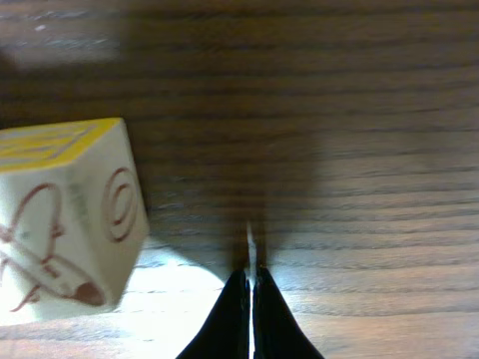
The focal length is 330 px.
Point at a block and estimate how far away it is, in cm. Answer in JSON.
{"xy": [38, 219], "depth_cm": 5.2}
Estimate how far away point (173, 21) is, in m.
0.067
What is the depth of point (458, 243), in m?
0.096
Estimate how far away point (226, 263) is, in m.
0.094
